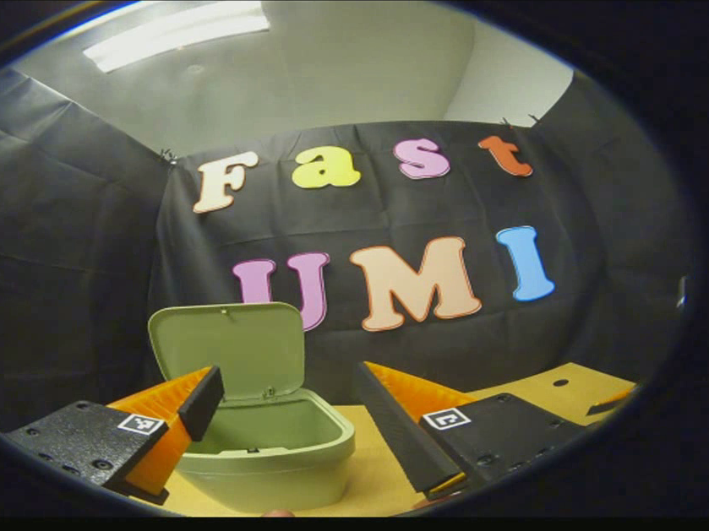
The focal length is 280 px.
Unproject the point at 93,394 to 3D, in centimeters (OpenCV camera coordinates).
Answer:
(-66.8, 42.5, 37.1)

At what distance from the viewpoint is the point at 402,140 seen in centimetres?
93.6

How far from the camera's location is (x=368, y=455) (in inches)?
18.75

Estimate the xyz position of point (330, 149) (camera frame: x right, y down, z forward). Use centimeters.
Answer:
(-6.8, -50.1, 92.5)

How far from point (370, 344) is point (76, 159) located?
1127 mm

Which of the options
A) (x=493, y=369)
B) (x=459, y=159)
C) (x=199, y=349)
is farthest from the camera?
(x=459, y=159)

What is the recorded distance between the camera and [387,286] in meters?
0.75

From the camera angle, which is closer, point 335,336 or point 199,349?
point 199,349

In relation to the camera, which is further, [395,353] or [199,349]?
[395,353]

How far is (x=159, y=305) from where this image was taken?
739mm

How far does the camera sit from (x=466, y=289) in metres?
0.74

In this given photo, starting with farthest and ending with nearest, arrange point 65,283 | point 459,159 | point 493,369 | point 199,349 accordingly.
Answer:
point 459,159
point 493,369
point 65,283
point 199,349

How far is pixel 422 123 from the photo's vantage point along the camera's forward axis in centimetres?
96.0

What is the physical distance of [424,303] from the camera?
73.4 centimetres

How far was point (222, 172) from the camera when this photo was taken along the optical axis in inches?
37.34

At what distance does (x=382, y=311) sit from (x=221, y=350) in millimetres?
503

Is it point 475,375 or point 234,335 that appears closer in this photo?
point 234,335

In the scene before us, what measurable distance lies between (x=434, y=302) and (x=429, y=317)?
0.164ft

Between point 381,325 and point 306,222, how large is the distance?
422 mm

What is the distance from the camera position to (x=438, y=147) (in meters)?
0.91

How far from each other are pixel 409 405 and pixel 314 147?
41.11 inches

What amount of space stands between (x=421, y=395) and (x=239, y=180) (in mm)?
1039

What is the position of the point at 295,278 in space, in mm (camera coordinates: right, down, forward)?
(-173, 43, 768)
